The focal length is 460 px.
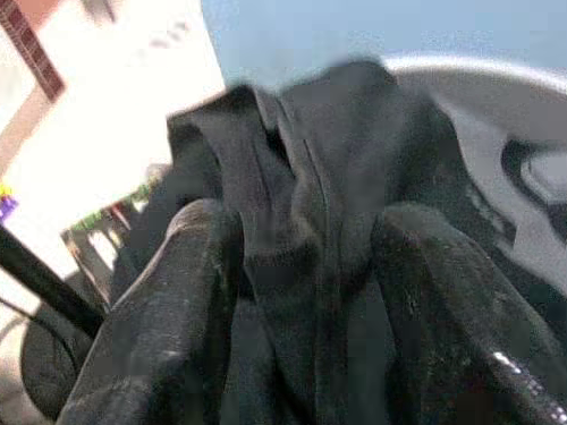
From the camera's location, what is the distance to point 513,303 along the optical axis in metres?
0.064

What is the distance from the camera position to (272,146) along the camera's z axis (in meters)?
0.229

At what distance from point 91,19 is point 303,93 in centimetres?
113.2

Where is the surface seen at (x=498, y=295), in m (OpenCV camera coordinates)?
(0.030, 0.011, 0.065)

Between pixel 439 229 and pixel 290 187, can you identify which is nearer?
pixel 439 229

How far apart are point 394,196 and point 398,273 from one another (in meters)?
0.126

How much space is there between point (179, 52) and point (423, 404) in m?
1.159

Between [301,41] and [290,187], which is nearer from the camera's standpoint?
[290,187]

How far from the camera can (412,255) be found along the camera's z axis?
0.260 feet

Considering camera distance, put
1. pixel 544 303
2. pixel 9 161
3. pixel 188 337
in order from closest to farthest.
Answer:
pixel 188 337 < pixel 544 303 < pixel 9 161

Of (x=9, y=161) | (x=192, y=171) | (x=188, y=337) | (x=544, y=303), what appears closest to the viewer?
(x=188, y=337)

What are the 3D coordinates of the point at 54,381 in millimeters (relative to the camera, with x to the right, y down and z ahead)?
(-386, 285, 783)

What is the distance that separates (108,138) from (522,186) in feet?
3.047

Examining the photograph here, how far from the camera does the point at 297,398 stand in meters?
0.138

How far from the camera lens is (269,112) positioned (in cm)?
24.9

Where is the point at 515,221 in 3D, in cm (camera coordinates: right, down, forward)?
(10.3, 0.4, 20.5)

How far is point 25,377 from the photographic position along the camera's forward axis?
2.585 ft

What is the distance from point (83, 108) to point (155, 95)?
167mm

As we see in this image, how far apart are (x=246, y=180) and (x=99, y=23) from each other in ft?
3.892

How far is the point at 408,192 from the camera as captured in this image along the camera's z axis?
0.214 m

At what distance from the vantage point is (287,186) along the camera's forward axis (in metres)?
0.205

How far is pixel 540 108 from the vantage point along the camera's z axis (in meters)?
0.315

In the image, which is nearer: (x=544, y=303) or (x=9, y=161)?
(x=544, y=303)
